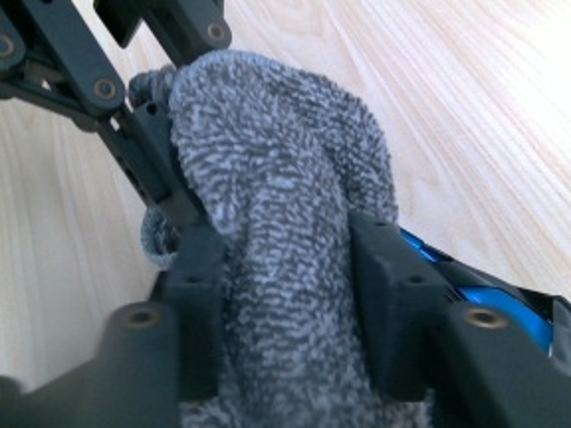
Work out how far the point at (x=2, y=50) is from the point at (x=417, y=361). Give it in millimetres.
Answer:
Close to 110 mm.
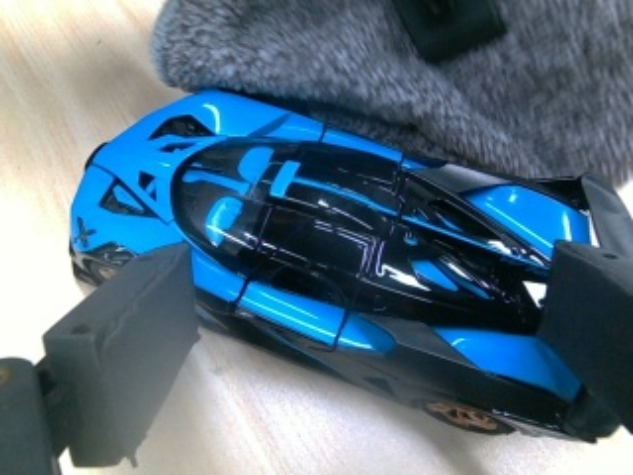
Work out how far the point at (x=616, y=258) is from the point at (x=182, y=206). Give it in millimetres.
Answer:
Close to 96 mm.
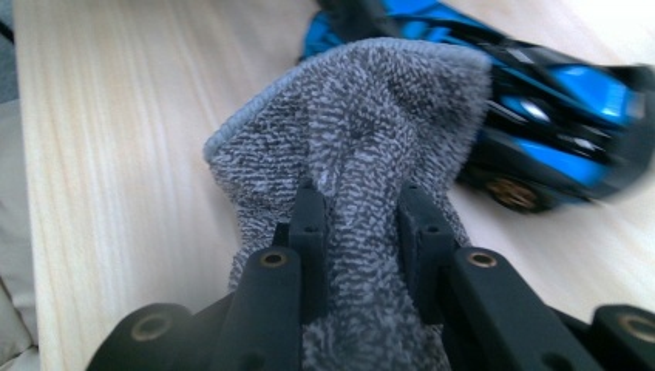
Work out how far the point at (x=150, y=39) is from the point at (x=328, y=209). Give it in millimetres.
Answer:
Close to 162 mm.
